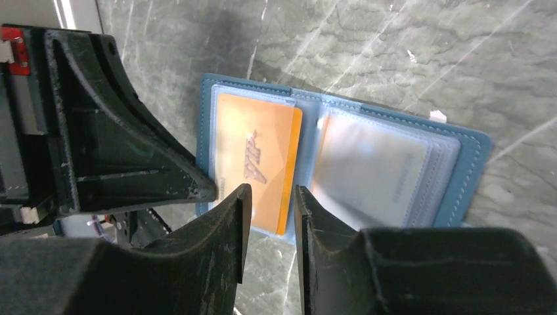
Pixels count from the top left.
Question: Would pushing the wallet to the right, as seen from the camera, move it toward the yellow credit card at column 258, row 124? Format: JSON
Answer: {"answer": "no"}

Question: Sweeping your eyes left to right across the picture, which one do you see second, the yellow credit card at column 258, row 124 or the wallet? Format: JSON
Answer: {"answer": "the wallet"}

